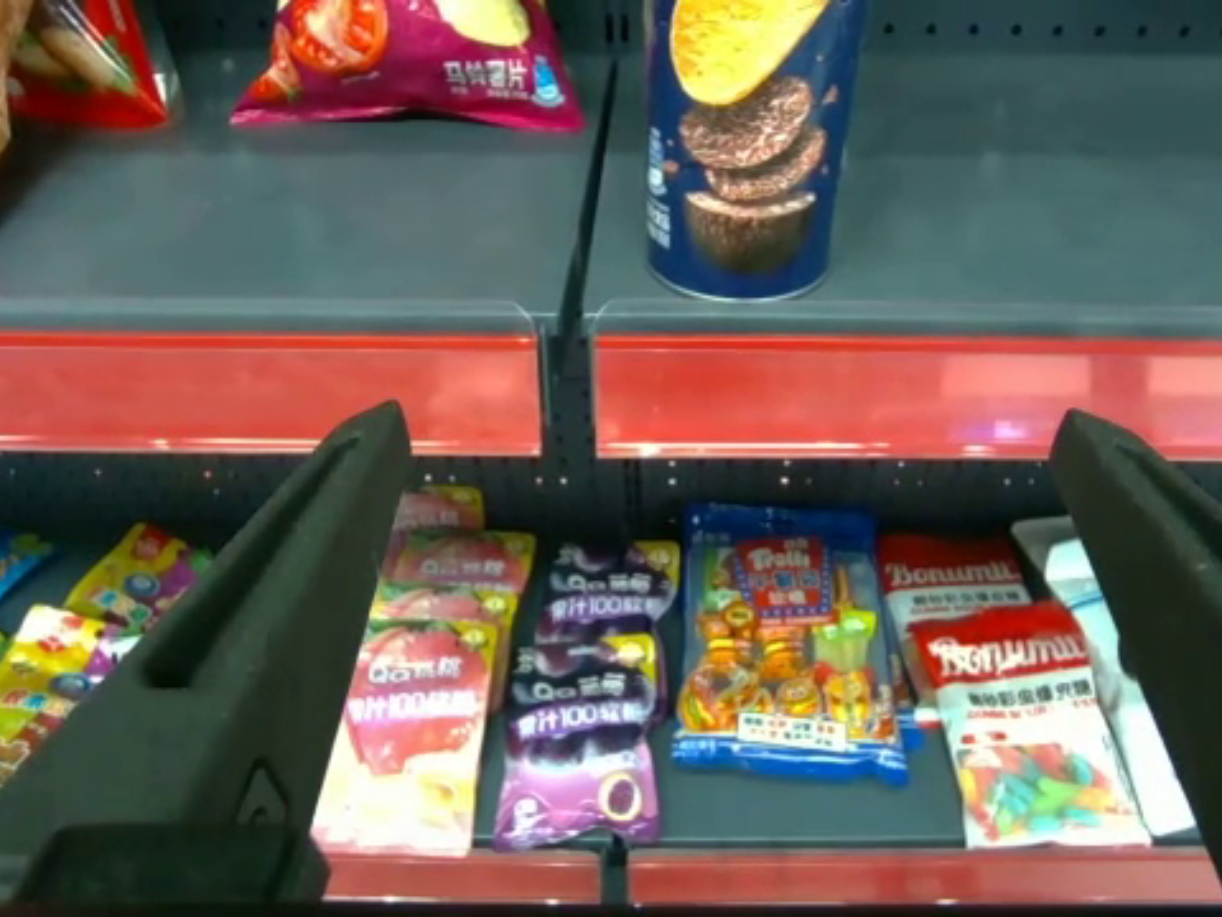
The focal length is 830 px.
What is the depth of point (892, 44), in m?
0.486
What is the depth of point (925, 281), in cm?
28.3
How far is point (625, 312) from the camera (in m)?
0.264
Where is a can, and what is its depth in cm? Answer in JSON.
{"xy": [752, 62], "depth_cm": 22.2}
